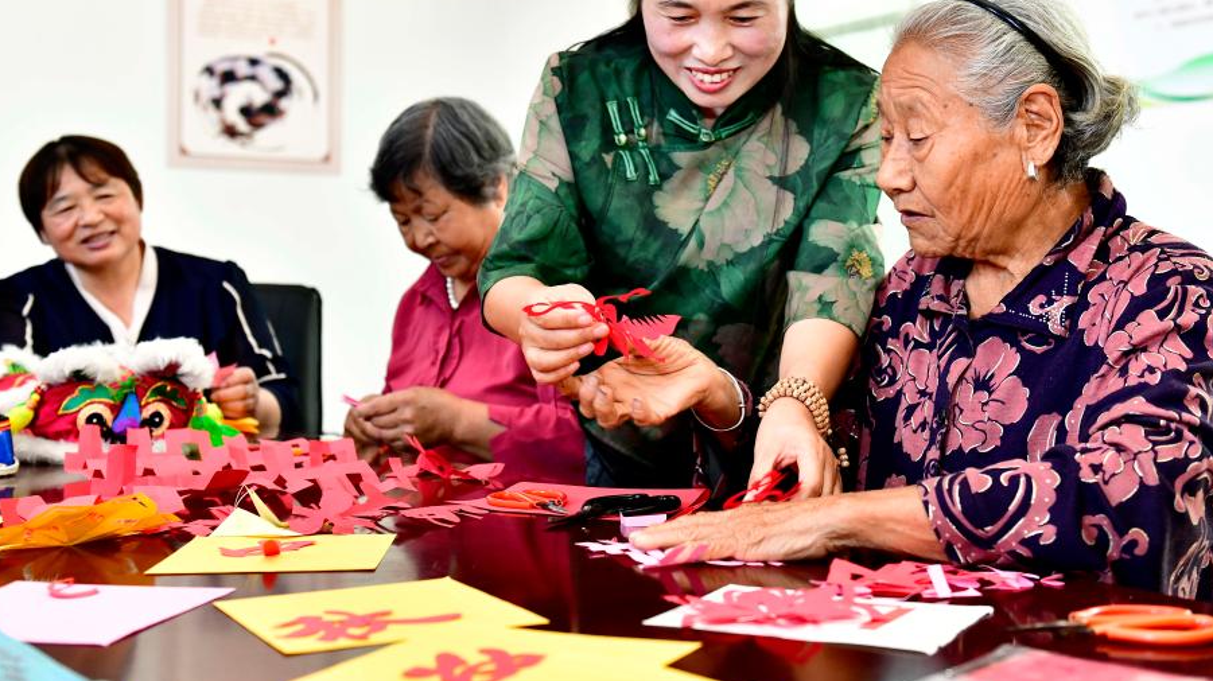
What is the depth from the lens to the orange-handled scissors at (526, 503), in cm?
137.7
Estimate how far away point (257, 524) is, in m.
1.243
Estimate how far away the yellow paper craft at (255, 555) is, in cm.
112.6
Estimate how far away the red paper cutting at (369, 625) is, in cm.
88.4
